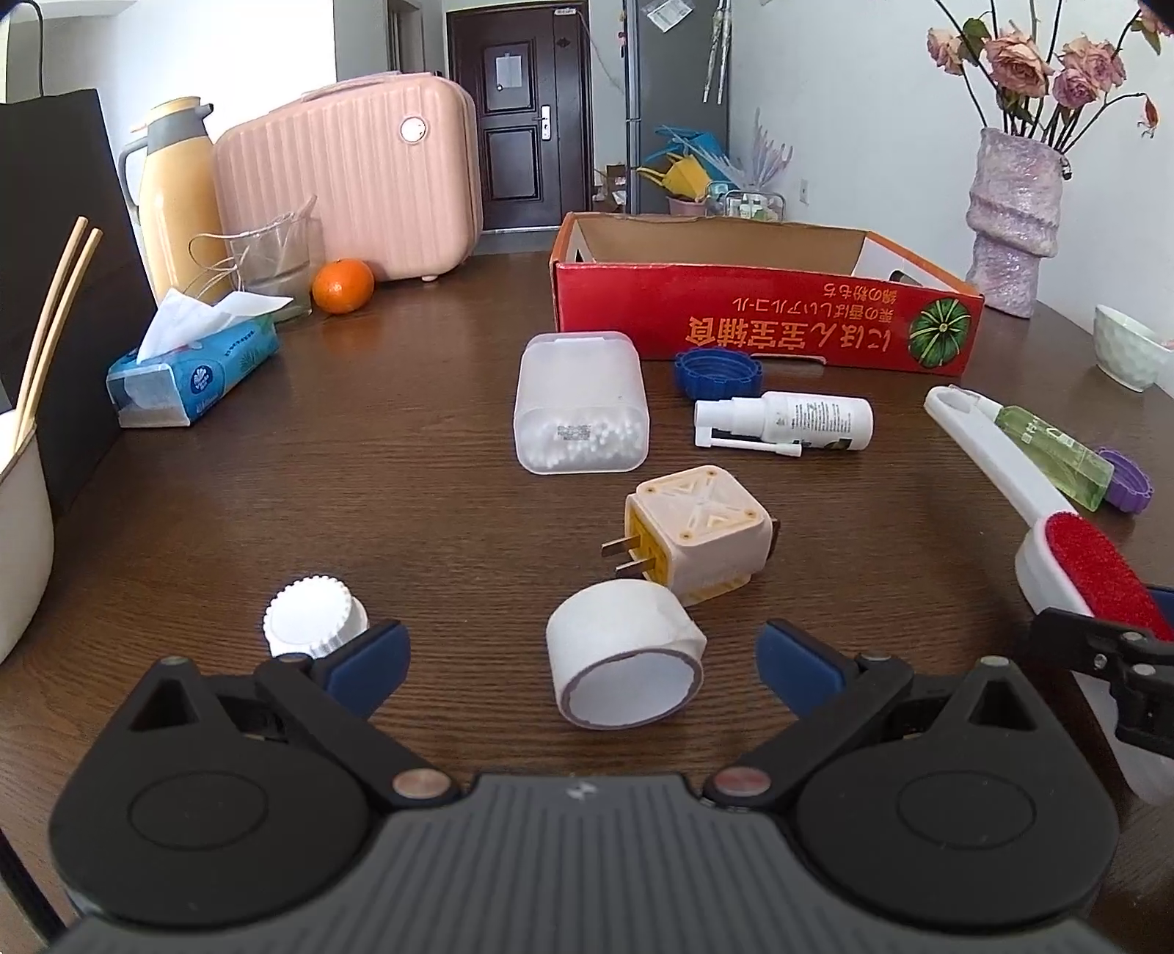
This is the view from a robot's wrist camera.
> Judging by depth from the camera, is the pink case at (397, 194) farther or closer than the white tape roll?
Farther.
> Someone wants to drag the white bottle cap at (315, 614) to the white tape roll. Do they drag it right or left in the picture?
Right.
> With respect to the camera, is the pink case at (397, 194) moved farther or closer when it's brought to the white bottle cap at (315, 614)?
Closer.
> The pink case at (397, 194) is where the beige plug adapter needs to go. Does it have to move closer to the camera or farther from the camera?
Farther.
